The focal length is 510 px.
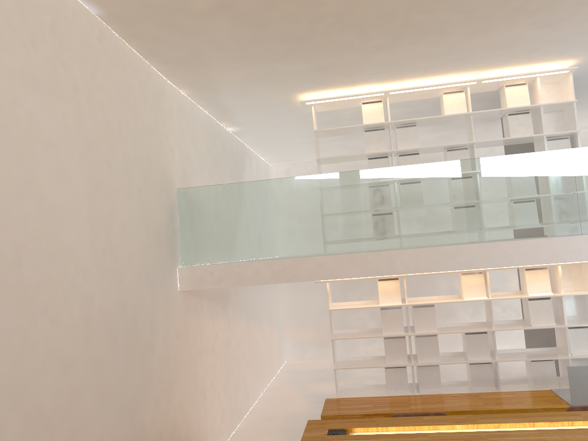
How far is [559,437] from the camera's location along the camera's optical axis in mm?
2234

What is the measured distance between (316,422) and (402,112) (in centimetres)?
517

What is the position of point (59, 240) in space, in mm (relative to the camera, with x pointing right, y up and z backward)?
(-1398, -118, -3035)

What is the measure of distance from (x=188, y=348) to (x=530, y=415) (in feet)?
10.7

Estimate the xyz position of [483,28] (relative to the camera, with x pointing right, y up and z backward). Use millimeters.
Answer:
(1647, 1662, -4419)

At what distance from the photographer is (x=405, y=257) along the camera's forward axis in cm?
453

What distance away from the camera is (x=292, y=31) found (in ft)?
13.9

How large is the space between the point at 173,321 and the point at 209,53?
2.42 m

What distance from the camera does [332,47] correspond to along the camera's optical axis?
4563 mm

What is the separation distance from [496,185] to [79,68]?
351 cm

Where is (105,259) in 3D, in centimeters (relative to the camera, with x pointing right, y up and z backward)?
(-131, -27, -355)

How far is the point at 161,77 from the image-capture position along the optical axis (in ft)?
15.9

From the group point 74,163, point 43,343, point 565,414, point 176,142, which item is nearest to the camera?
point 565,414

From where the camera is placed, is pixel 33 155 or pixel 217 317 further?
pixel 217 317

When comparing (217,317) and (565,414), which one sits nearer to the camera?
(565,414)

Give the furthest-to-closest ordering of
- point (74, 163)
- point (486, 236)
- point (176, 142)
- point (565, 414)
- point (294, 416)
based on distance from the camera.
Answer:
point (294, 416)
point (176, 142)
point (486, 236)
point (74, 163)
point (565, 414)

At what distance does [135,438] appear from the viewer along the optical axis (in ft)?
12.3

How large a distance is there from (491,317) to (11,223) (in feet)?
15.7

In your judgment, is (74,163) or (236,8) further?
(236,8)

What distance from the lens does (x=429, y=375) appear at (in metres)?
5.67

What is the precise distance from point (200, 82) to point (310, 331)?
6098mm

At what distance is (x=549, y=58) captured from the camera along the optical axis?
17.3 ft

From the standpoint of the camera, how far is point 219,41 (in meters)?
4.31
